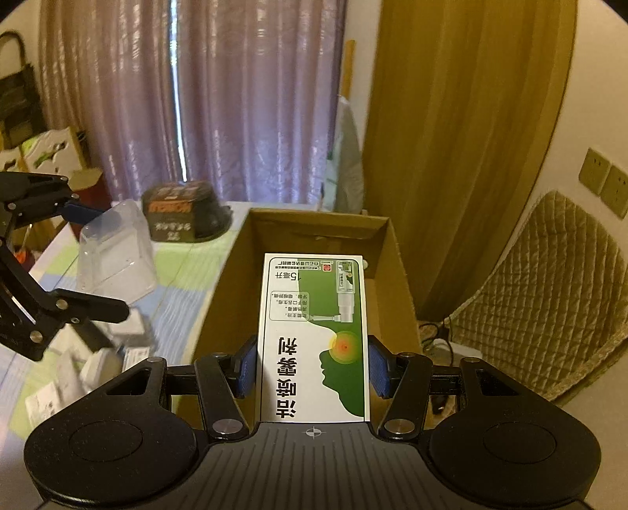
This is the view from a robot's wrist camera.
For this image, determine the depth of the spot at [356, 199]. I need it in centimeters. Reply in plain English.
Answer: The estimated depth of the spot at [356, 199] from the camera is 50.5 cm.
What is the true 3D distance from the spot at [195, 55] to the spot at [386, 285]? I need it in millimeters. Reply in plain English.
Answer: The direct distance between the spot at [195, 55] and the spot at [386, 285] works out to 1404 mm.
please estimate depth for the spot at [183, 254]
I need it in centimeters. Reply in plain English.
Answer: Along the camera's viewing axis, the spot at [183, 254] is 52.5 cm out.
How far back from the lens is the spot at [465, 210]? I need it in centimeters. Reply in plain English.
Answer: From the lens, the spot at [465, 210] is about 68.6 cm away.
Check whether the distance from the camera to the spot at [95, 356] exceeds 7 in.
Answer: yes
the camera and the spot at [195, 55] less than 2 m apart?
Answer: yes
